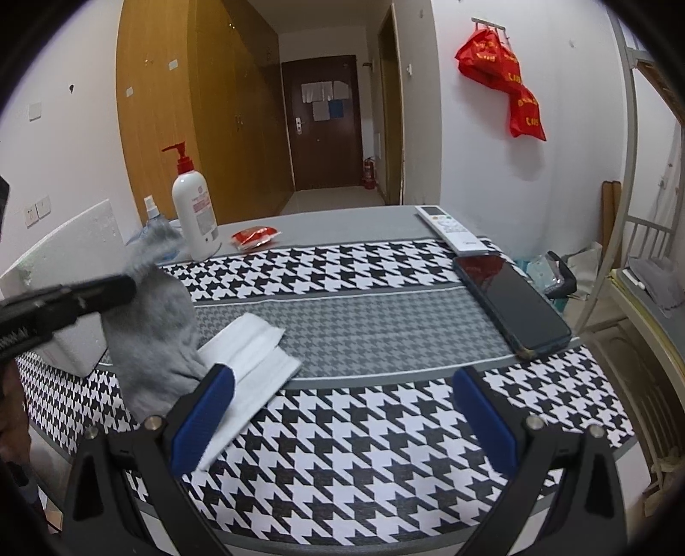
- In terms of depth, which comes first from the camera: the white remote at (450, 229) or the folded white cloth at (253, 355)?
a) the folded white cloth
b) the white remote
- a)
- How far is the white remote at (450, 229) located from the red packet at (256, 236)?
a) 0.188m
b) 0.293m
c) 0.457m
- b)
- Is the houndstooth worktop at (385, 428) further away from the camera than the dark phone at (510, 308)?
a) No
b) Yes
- a)
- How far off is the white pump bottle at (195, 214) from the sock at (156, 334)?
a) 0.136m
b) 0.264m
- b)
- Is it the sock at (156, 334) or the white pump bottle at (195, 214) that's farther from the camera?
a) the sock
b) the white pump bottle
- b)
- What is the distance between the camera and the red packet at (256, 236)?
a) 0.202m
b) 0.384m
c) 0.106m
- b)
